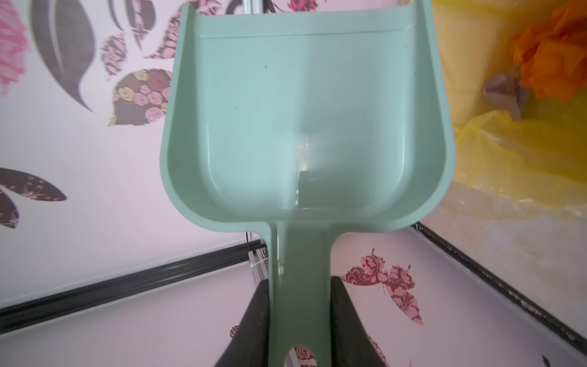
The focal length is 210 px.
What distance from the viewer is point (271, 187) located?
130mm

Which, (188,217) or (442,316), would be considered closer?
(188,217)

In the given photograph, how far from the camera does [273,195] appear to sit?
129 mm

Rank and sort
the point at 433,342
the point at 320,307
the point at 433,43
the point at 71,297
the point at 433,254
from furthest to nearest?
the point at 433,254
the point at 71,297
the point at 433,342
the point at 433,43
the point at 320,307

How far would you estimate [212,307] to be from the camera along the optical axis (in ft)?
1.38

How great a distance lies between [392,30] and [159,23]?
37.7 cm

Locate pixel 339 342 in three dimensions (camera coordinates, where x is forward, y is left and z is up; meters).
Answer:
(0.067, -0.014, -0.051)

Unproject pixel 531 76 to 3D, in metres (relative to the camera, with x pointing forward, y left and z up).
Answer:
(0.267, -0.308, 0.120)

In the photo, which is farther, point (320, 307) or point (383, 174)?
point (383, 174)

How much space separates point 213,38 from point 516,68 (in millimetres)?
431

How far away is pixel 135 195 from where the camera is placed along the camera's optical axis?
406 millimetres

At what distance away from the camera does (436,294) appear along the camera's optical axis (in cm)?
45.4

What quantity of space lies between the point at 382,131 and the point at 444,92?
3.4 centimetres

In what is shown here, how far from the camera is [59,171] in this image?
0.35 meters

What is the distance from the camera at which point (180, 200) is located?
0.10 meters

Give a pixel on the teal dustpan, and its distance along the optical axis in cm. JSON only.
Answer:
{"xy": [304, 127], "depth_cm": 13.0}

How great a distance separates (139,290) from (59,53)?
423mm

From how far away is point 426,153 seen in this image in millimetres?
110
